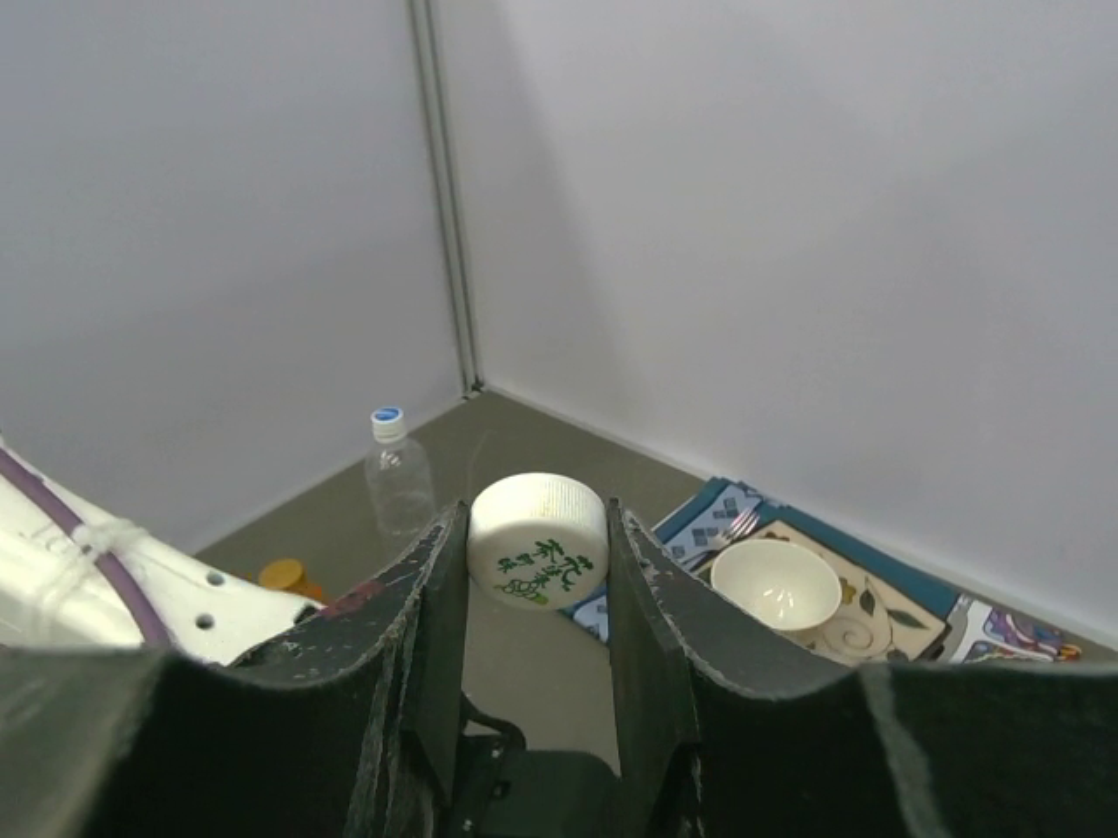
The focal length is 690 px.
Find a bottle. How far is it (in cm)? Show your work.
Position in the image: (397, 470)
Endpoints: (369, 486), (429, 474)
Span in the image = √((429 − 369)² + (486 − 474)²) = 61 px
Real span ≈ 6.0 cm
Distance from the camera = focal length × real span ÷ span in the image = 690 × 6.0 ÷ 61 = 67.9 cm
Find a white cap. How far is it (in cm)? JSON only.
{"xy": [390, 428], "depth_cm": 64.9}
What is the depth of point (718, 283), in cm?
79.7
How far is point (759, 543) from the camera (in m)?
0.67
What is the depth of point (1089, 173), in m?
0.53
